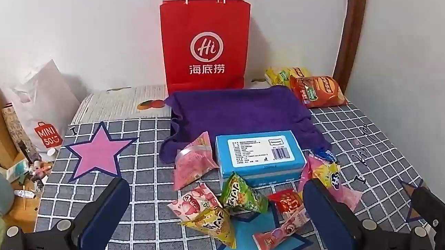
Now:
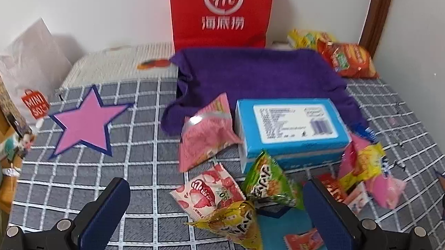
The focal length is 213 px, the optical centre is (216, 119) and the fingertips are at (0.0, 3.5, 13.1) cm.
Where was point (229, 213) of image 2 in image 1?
[207, 213]
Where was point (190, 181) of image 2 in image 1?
[182, 196]
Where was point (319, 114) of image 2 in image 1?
[280, 143]
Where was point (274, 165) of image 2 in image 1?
[241, 182]
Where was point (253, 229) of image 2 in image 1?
[226, 226]
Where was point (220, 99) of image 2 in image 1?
[203, 135]
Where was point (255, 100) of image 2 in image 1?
[229, 136]
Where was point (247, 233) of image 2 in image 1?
[221, 228]
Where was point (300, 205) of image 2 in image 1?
[263, 210]
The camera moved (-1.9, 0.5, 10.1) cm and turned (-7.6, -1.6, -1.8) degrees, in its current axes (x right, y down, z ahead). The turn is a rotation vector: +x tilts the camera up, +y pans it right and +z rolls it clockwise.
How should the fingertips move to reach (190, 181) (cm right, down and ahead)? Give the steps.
Match in image 1: (182, 196)
Lens distortion: too large to triangulate
Depth by eye: about 25.7 cm
Right of the camera: about -3.2 cm
Down from the camera: about 7.7 cm
Offset = (right, down, depth) - fingertips = (-3.2, 7.7, 25.7) - (0.0, 3.5, 13.1) = (-3.2, 4.2, 12.6) cm
If I closed now, would that point be between the fingertips? no
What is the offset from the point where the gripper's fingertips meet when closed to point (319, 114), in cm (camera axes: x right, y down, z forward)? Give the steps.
Match in image 1: (280, 143)
Lens distortion: too large to triangulate
Depth by eye: about 28.1 cm
Right of the camera: about 14.9 cm
Down from the camera: about -0.8 cm
Offset = (right, down, depth) - fingertips = (14.9, -0.8, 28.1) - (0.0, 3.5, 13.1) = (14.9, -4.3, 15.0) cm
If I closed now, would that point be between the fingertips? no
